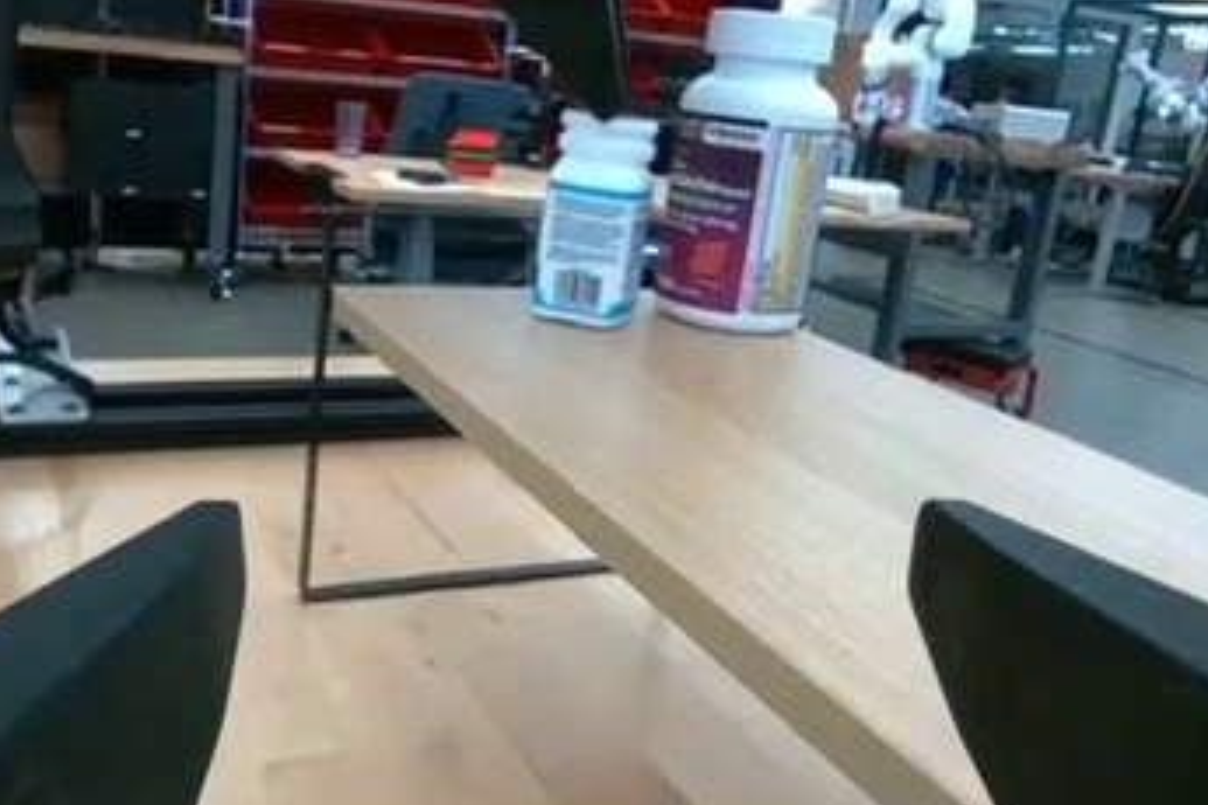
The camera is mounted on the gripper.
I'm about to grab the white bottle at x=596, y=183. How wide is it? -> approximately 4.0 cm
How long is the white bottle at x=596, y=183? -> approximately 8.0 cm
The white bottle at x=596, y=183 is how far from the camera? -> approximately 43.3 cm
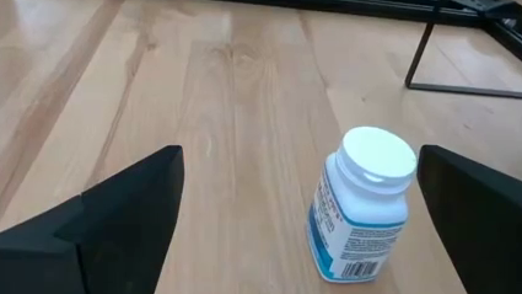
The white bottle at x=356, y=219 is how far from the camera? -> approximately 19.8 cm
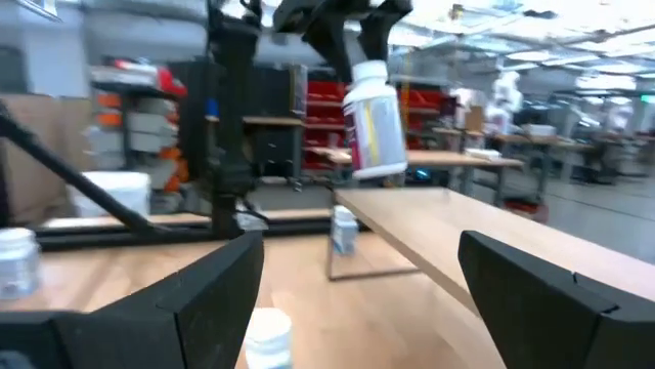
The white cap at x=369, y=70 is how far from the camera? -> approximately 38.0 cm
